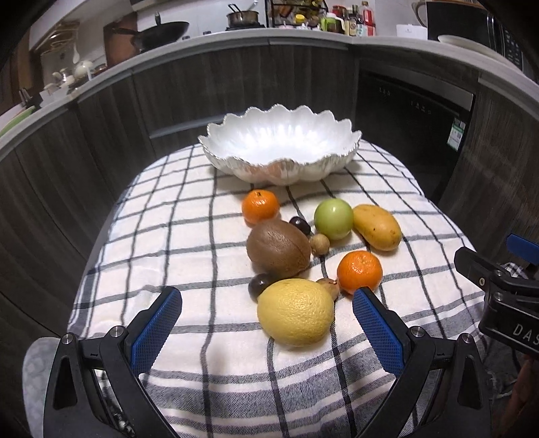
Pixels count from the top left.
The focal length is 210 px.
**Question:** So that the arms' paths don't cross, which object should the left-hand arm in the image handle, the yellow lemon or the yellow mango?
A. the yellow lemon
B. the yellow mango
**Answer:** A

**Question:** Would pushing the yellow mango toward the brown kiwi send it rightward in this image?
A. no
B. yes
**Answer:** A

